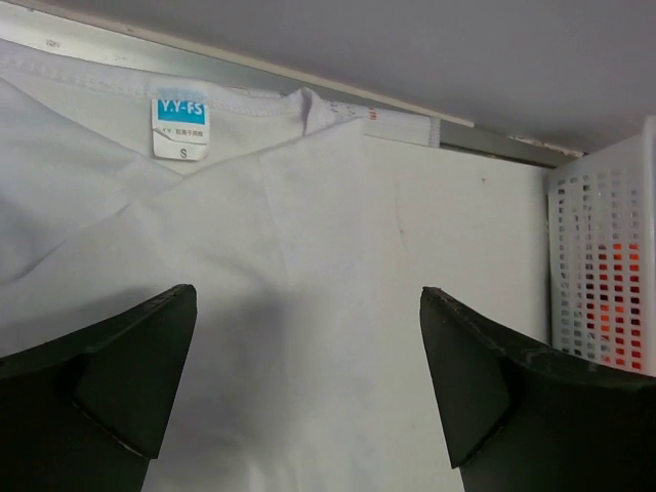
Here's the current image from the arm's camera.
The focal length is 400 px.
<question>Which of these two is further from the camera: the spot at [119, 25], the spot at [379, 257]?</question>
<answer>spot at [379, 257]</answer>
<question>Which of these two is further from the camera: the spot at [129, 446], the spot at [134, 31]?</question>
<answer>spot at [134, 31]</answer>
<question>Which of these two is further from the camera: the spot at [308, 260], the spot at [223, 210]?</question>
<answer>spot at [308, 260]</answer>
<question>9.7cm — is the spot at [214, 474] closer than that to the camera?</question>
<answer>no</answer>
